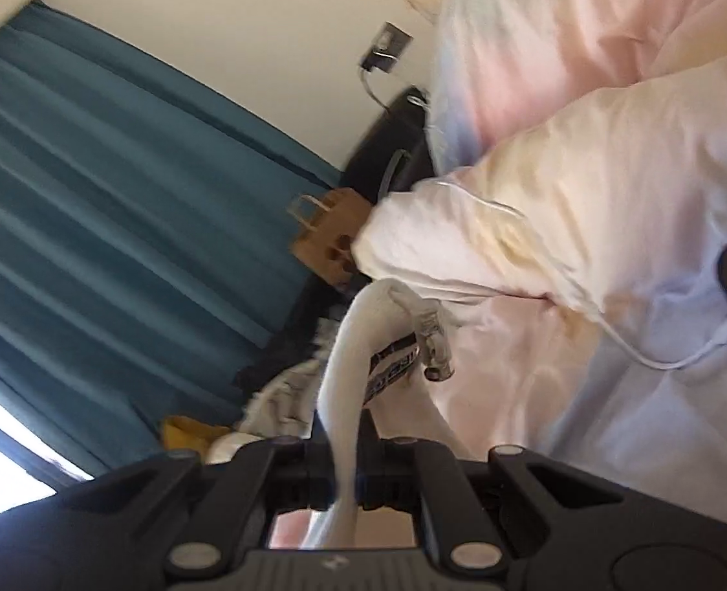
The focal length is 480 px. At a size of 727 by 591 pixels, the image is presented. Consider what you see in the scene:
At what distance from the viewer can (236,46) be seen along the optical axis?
146.3cm

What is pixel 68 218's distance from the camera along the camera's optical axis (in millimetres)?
1422

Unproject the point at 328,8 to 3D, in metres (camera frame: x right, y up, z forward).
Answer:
(-0.088, 0.809, 1.189)

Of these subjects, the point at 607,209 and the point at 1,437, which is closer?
the point at 607,209

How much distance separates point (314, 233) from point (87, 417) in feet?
2.956

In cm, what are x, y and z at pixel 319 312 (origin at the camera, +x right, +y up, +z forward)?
(-14.5, -5.8, 160.4)

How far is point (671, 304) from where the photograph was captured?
25.4 centimetres

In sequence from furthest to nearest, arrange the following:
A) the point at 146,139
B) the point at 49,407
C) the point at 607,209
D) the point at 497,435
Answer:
the point at 146,139 → the point at 49,407 → the point at 497,435 → the point at 607,209

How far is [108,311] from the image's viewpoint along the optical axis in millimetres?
1409

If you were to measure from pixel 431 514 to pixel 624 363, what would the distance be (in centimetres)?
26.1

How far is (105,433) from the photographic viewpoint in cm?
125.1

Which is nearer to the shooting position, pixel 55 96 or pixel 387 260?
pixel 387 260

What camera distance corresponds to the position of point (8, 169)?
4.433ft

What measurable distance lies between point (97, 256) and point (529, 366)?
1497 millimetres

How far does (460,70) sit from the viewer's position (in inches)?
20.58

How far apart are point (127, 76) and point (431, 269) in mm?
1692

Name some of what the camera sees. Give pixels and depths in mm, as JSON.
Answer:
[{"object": "paper bag", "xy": [329, 232], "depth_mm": 1465}]

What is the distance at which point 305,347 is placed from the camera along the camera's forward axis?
1.459 m
